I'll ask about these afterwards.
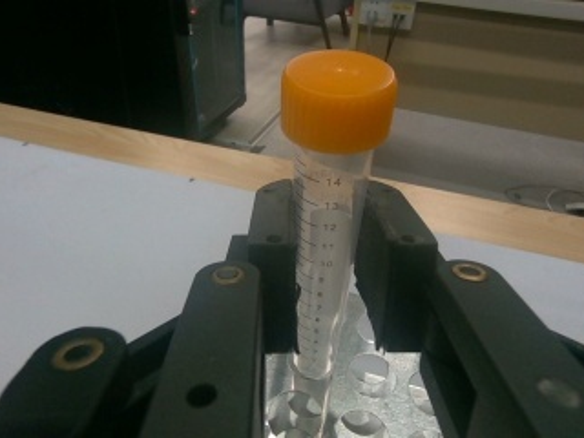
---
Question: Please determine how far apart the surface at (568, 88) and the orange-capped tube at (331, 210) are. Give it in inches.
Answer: 56.1

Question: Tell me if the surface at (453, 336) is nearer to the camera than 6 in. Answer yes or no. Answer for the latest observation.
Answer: Yes

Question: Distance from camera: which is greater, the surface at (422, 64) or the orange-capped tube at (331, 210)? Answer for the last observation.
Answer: surface at (422, 64)

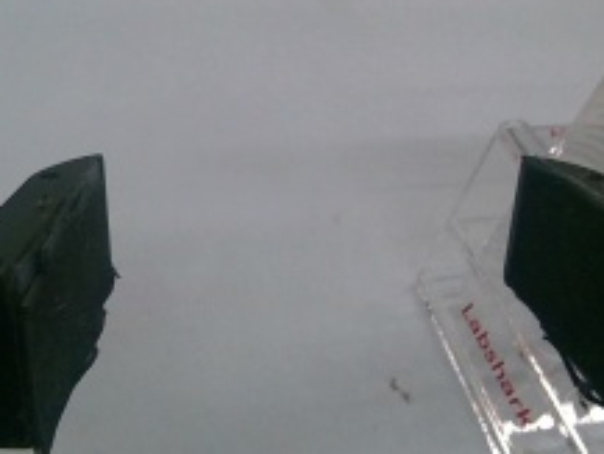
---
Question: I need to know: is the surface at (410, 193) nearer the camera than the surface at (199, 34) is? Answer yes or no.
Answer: Yes

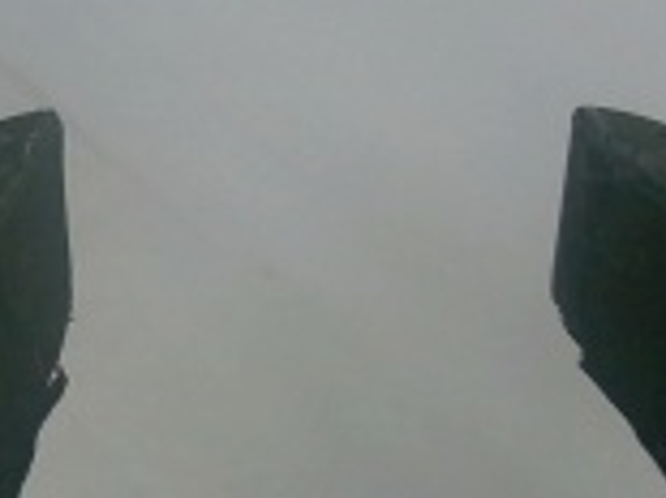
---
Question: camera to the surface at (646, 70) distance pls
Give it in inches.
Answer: 11.3

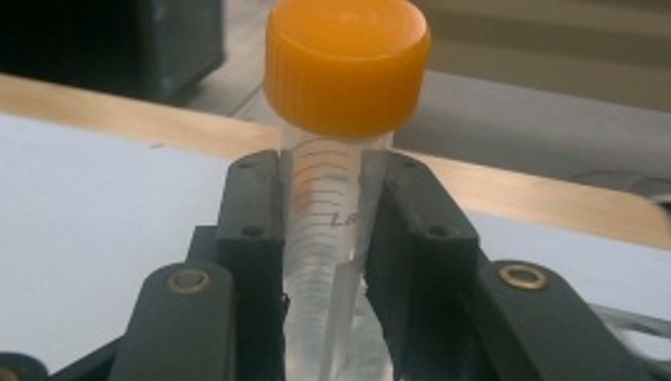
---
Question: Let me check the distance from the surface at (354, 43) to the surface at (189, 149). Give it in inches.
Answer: 16.9

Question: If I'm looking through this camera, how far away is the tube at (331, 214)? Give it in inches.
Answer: 3.0

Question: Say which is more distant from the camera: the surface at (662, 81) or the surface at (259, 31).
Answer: surface at (259, 31)

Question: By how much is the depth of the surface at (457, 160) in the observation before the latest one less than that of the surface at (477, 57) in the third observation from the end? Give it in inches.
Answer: 2.1

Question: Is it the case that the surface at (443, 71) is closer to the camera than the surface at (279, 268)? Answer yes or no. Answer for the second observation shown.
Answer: No

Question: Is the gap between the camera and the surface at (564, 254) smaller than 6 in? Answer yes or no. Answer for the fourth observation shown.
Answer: No

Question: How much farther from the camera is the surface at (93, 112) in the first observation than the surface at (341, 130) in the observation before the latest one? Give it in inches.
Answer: 43.0

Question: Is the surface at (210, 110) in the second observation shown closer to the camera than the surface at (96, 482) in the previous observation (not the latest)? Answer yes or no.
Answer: No

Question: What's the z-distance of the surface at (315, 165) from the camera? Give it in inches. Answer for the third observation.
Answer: 9.9

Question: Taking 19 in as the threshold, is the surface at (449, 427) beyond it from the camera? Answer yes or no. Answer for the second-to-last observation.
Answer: No

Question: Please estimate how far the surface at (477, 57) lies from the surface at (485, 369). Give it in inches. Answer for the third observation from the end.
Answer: 7.1

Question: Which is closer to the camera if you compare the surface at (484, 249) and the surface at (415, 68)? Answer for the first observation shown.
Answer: surface at (484, 249)

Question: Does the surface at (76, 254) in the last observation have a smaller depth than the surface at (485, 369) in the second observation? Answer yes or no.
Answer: No

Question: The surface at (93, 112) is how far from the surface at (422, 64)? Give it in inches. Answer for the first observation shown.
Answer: 43.8

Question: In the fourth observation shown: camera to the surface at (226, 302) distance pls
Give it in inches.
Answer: 2.6

